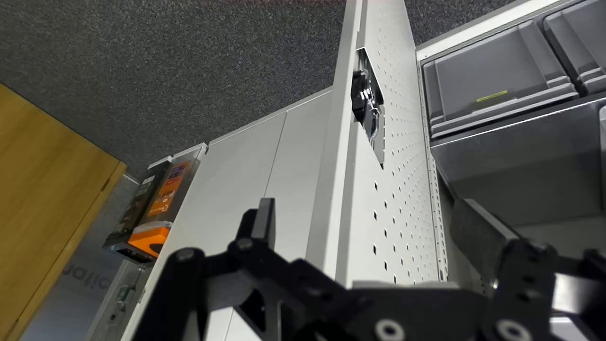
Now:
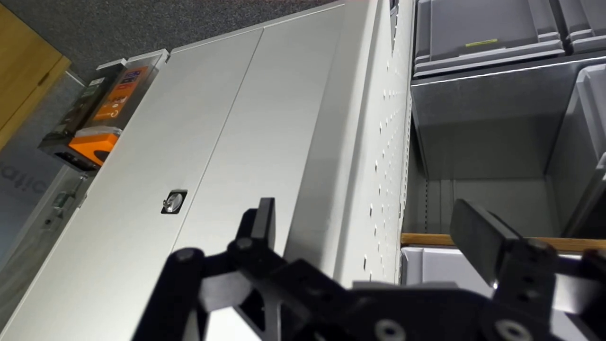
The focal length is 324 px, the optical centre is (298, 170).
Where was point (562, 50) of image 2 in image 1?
[576, 92]
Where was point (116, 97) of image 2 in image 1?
[165, 192]
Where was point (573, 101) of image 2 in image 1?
[603, 138]
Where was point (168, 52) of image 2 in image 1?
[207, 144]
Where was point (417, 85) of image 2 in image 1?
[436, 146]
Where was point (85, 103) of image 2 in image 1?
[140, 201]
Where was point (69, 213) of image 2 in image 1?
[131, 306]
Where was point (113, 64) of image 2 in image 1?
[162, 161]
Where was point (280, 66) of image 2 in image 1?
[305, 145]
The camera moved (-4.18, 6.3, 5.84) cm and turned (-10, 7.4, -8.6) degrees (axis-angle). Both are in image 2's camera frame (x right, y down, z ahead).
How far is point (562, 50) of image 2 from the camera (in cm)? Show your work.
Same point in image 1: (576, 92)
Lens distortion: small
Without the rotation = (576, 92) rotated by (10, -7.4, 8.6) degrees = (532, 78)
Disparity in x = 532 - 562 = -30 px
Pixels from centre = 532 - 298 = 234 px
Depth = (focal length × move right - pixels from centre × move ahead) / disparity = (324 × (-4.18) - 234 × 5.84) / (-30) = (-1354.32 - 1366.56) / (-30) = -2720.88 / (-30) = 90.7 cm
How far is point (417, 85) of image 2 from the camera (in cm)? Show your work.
Same point in image 1: (436, 146)
Lens distortion: small
Without the rotation = (436, 146) rotated by (10, -7.4, 8.6) degrees = (398, 108)
Disparity in y = 108 - 85 = 23 px
Pixels from centre = 108 - 170 = -62 px
Depth = (focal length × move down - pixels from centre × move ahead) / disparity = (324 × 6.3 - (-62) × 5.84) / 23 = (2041.2 - (-362.08)) / 23 = 2403.28 / 23 = 104.5 cm
